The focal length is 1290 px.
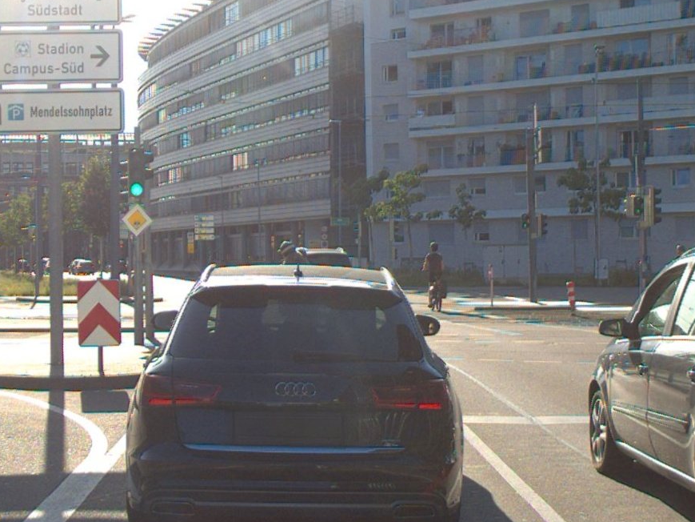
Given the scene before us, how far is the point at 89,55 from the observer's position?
16.4m

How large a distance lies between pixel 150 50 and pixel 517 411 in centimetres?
703

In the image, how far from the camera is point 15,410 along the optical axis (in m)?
12.7

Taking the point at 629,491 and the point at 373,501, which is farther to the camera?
the point at 629,491

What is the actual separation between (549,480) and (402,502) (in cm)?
292

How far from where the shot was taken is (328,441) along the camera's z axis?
20.9 ft

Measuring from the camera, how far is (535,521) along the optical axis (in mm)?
7591

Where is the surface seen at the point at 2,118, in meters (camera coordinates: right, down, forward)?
(-4.39, -1.73, 16.36)

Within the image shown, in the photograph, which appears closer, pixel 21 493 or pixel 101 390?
pixel 21 493

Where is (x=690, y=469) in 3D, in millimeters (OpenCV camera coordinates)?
(1995, 1152, 7552)

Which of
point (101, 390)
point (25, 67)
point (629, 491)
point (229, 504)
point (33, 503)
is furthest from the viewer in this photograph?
point (25, 67)

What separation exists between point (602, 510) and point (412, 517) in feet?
6.09

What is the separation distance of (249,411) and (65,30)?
11414mm

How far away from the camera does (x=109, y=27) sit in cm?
1673

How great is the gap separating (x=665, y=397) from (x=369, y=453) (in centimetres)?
250

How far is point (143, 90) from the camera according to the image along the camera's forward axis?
16.4m

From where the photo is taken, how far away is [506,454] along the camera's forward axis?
10149mm

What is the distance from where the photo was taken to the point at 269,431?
6317 mm

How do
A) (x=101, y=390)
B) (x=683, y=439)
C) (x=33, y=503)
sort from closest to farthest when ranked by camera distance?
(x=683, y=439)
(x=33, y=503)
(x=101, y=390)

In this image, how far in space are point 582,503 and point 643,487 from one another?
0.81 m

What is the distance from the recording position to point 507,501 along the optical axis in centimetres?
819

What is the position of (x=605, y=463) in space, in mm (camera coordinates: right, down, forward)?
(1903, 1425, 9579)

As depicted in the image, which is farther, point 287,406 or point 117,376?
point 117,376
